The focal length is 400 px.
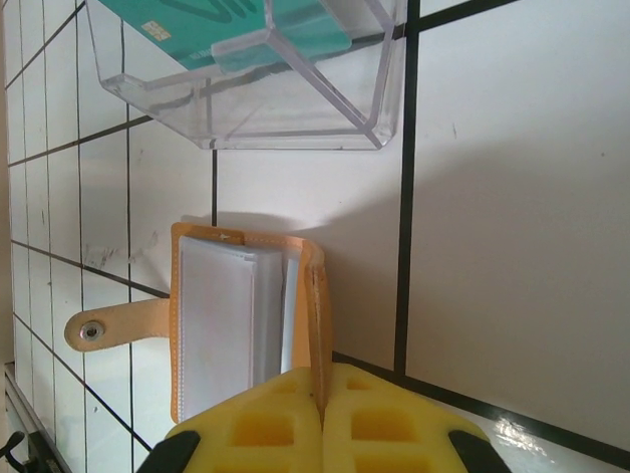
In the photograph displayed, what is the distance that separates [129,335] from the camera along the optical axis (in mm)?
198

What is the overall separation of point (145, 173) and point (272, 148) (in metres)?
0.11

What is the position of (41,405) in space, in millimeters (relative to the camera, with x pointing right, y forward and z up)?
(-315, 448, -194)

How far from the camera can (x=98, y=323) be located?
0.19 meters

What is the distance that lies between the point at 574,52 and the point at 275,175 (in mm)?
98

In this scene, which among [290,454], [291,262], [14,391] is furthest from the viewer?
[14,391]

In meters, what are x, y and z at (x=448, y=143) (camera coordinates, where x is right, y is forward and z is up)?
(0.035, 0.103, 0.024)

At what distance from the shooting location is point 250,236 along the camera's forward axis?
158 mm

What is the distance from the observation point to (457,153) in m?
0.10

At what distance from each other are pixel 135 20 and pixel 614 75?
14.9cm

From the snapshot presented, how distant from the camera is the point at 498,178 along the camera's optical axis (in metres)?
0.10

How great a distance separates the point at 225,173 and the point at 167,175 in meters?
0.06

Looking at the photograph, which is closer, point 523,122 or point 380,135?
point 523,122

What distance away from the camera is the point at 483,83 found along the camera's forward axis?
9.6 centimetres

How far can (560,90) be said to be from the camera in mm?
85

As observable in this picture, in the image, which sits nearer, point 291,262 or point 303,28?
point 303,28

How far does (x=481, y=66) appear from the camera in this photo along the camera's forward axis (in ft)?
0.32

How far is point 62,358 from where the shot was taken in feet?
1.23

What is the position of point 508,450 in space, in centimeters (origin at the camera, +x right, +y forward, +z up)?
(4.7, 9.5, -5.2)

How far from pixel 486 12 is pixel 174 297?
0.565ft

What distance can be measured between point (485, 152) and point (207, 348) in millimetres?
124

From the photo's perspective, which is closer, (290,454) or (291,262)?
(290,454)

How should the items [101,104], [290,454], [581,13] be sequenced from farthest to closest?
[101,104], [581,13], [290,454]
